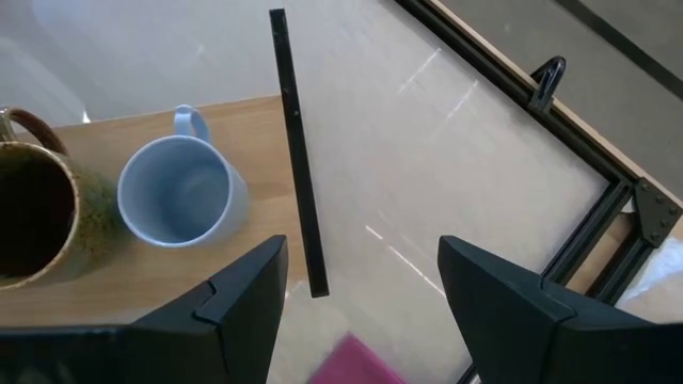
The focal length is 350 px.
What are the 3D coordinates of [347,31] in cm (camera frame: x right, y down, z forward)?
(0.9, -21.3, 45.5)

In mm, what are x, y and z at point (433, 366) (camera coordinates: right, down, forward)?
(106, 197, 391)

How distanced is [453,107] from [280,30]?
0.273 meters

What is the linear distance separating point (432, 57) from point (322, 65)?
0.476 ft

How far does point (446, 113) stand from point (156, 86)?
14.47 inches

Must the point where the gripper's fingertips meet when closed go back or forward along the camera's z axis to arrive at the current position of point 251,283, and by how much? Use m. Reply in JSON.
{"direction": "back", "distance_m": 0.036}

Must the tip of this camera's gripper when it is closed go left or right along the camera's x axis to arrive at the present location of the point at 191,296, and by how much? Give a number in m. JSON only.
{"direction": "left", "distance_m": 0.040}

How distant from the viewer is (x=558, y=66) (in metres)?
0.413

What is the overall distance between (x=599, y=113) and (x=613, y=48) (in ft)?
1.084

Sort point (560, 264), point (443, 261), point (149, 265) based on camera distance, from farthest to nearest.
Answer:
point (560, 264) → point (149, 265) → point (443, 261)

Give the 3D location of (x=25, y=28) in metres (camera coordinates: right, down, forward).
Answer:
(-0.398, -0.208, 0.434)

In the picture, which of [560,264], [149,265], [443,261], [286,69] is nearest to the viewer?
[443,261]

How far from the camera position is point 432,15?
44.7 cm

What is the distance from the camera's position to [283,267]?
97 mm

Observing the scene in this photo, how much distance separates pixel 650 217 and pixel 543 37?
57.40 inches

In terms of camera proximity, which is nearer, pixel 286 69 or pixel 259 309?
pixel 259 309

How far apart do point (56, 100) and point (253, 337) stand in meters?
0.497

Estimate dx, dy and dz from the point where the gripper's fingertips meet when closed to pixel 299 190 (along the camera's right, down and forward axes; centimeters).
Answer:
(-3.8, -2.0, 12.4)

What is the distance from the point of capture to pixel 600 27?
1.567 m

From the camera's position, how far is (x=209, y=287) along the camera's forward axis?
0.235ft

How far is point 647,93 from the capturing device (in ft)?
4.996

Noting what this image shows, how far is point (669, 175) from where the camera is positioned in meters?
1.458

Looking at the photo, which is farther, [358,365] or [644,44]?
[644,44]

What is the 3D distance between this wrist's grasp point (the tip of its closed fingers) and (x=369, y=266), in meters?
0.306

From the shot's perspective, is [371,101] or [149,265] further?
[371,101]

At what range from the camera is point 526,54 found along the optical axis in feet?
5.014

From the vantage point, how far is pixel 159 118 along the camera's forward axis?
0.372 meters
